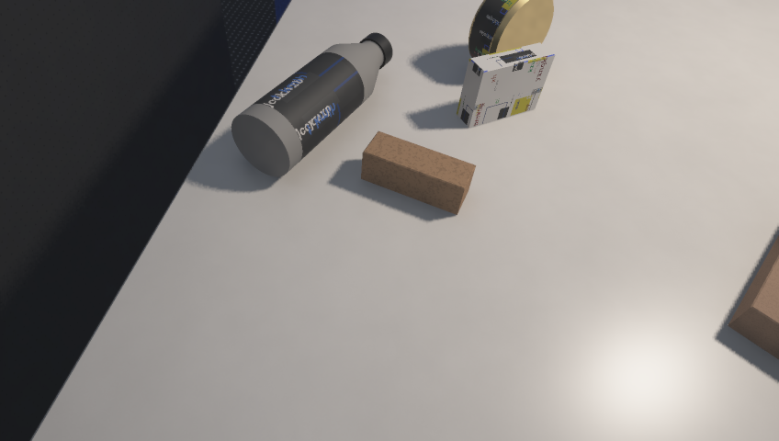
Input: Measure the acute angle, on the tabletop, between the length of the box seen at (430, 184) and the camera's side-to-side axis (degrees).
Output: 24 degrees
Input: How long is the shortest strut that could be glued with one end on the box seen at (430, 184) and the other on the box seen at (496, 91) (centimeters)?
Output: 7.4 centimeters
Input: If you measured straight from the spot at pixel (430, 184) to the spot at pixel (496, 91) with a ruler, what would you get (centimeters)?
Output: 11.9 centimeters
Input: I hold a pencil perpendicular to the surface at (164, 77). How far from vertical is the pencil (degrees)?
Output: 90 degrees
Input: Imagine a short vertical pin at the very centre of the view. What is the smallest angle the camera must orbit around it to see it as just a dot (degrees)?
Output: 41 degrees
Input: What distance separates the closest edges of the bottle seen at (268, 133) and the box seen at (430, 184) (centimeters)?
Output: 3.4 centimeters
